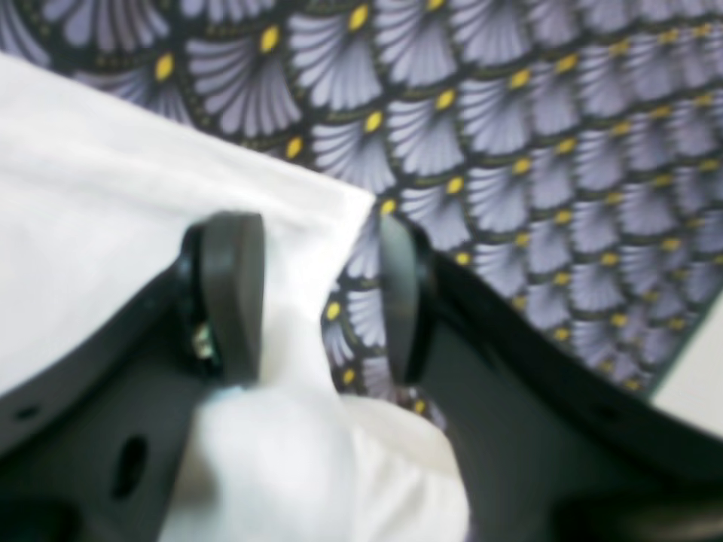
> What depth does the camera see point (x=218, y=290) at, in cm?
I'd say 8.1 cm.
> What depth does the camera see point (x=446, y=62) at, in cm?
I'd say 13.4 cm.
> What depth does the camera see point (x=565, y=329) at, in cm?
I'd say 19.8 cm.
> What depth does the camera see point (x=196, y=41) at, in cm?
I'd say 10.2 cm.
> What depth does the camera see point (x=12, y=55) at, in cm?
I'd say 8.6 cm.
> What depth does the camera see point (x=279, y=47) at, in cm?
I'd say 11.2 cm.
